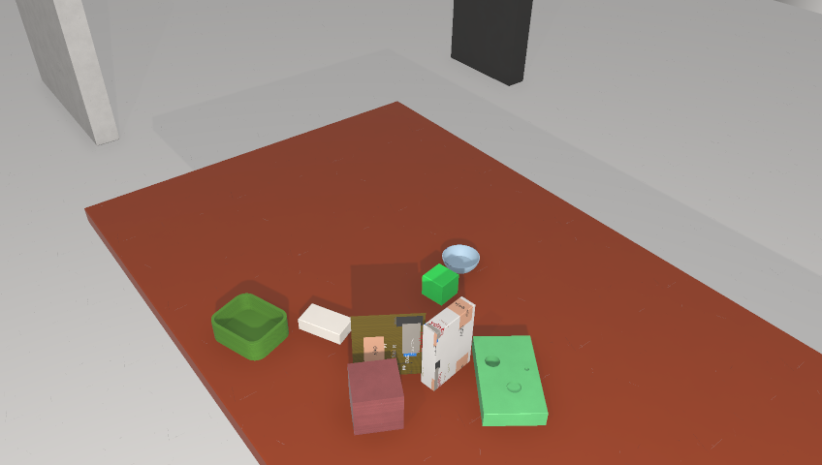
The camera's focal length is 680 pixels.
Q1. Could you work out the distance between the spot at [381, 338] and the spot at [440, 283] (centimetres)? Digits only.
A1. 15.3

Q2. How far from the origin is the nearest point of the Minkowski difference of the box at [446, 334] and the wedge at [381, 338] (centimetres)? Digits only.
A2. 0.7

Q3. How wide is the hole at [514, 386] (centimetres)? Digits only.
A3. 1.7

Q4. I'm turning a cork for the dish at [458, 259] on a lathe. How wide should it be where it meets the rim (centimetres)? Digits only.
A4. 5.2

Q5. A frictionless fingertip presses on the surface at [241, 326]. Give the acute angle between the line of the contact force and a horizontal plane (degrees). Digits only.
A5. 90

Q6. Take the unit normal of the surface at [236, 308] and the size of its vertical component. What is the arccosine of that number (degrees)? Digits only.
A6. 89

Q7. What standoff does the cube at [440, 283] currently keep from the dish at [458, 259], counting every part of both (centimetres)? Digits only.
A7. 2.1

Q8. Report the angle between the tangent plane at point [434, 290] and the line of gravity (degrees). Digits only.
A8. 0

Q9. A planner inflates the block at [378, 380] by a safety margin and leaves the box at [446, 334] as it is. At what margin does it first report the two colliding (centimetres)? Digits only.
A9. 3.3

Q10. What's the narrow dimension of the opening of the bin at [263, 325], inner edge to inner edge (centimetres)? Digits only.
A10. 6.1

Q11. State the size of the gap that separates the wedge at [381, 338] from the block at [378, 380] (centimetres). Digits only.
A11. 2.4

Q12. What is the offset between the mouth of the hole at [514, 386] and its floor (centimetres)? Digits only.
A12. 0.4

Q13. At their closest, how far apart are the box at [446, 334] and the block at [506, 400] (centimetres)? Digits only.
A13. 0.5

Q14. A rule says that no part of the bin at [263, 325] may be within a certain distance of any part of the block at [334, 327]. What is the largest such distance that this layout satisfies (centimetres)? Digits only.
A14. 1.4

